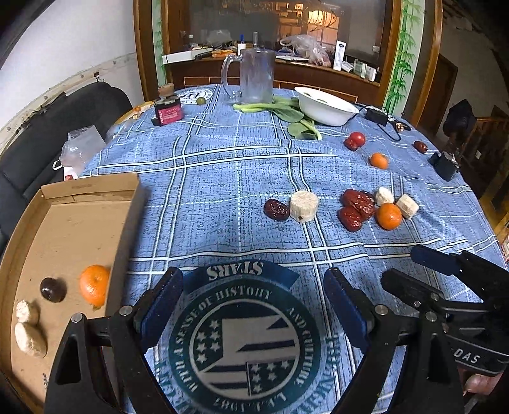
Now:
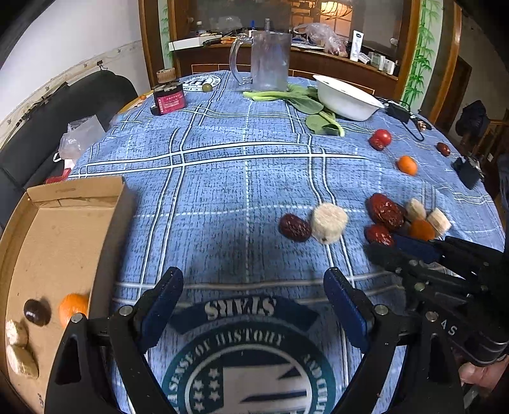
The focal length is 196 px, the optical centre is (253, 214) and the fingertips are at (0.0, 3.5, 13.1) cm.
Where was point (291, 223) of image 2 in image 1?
[273, 205]
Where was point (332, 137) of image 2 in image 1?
[310, 141]
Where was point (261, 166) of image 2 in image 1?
[249, 166]
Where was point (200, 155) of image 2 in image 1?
[199, 158]
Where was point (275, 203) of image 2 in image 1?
[261, 193]
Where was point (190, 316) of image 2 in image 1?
[195, 278]
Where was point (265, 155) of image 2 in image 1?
[252, 157]
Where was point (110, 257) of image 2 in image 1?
[127, 239]
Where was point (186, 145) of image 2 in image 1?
[187, 150]
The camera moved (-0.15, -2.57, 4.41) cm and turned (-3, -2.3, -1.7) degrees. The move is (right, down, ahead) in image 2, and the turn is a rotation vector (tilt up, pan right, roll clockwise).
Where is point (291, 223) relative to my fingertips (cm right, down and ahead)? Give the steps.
Match in image 1: (273, 205)
Lens distortion: small
With the camera's turn undone = (273, 205) rotated by (3, 2.3, 1.7) degrees = (281, 195)
Shift in y = 195 − 223 = -28 px
Pixels from centre = 195 − 214 = -19 px
Depth = (focal length × move down − pixels from centre × move ahead) ÷ shift = (196 × (-2.57) − (-19) × 4.41) ÷ (-28) = (-503.72 − (-83.79)) ÷ (-28) = -419.93 ÷ (-28) = 15.0 cm
Right of the camera = (x − centre x) × depth ÷ focal length = (291 − 253) × 15.0 ÷ 196 = 2.9 cm
Down from the camera = (y − centre y) × depth ÷ focal length = (223 − 214) × 15.0 ÷ 196 = 0.7 cm
From the fingertips = (right, down, depth) − fingertips = (2.9, 0.7, 15.0) − (0.0, 3.5, 13.1) = (2.9, -2.8, 1.9) cm
Would closing now pinch that exact spot? no
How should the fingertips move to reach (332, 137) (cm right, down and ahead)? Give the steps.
Match in image 1: (310, 141)
Lens distortion: too large to triangulate
Depth by eye ≈ 24.3 cm
Right of the camera ≈ 11.1 cm
Down from the camera ≈ -10.8 cm
From the fingertips = (right, down, depth) − fingertips = (11.1, -10.8, 24.3) − (0.0, 3.5, 13.1) = (11.1, -14.3, 11.2) cm
Would closing now pinch that exact spot? no
